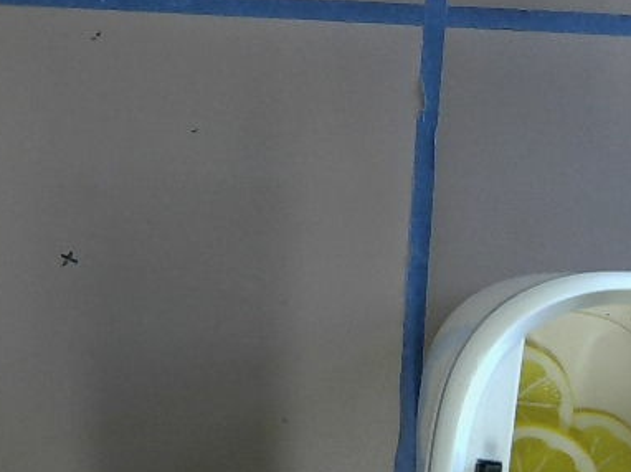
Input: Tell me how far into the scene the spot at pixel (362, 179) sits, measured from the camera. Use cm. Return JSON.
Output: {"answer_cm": 36.3}
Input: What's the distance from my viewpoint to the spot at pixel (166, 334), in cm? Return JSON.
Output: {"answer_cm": 36.9}
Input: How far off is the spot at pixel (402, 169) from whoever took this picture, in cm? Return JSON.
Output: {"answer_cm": 36.2}
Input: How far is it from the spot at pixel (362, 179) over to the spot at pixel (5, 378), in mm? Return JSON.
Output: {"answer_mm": 197}
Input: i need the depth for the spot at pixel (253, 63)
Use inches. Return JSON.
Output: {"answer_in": 14.5}
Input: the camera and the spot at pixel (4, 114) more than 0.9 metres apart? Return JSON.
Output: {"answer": false}
